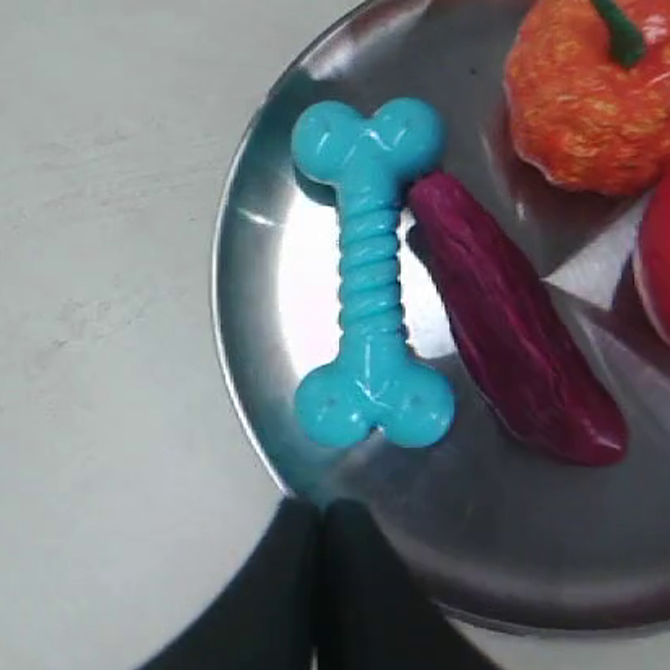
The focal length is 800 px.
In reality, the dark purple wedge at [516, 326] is 3.7 centimeters wide.
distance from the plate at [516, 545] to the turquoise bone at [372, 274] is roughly 11.5 centimeters
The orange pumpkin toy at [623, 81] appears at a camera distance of 27.4 centimeters.
